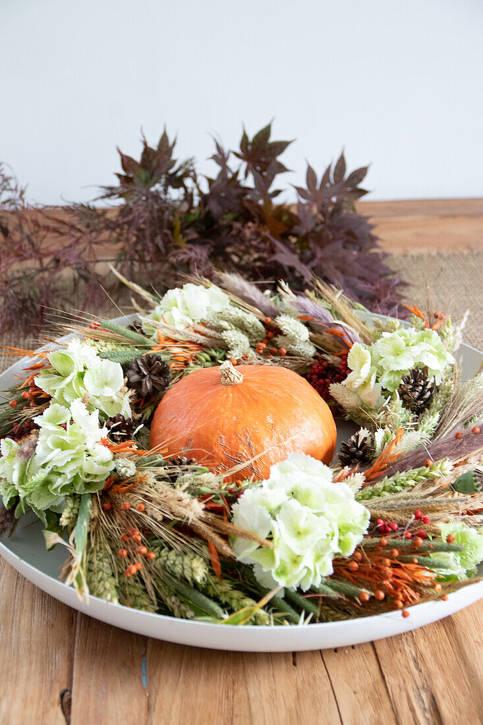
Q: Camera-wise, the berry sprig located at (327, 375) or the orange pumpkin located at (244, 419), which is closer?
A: The orange pumpkin.
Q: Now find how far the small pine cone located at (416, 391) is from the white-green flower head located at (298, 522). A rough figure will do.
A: Roughly 247 millimetres.
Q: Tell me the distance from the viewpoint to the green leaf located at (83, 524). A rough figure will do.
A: Roughly 761 millimetres.
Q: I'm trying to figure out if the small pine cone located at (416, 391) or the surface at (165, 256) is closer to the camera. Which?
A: The small pine cone located at (416, 391).
